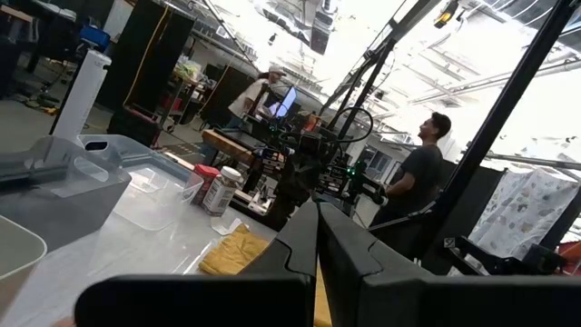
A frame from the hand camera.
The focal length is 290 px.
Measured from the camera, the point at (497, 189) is 3.2 metres away.
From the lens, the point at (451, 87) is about 4.0 metres away.
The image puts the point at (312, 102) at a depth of 4.9 metres.
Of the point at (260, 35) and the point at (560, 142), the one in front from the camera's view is the point at (560, 142).
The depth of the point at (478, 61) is 3.4 metres.
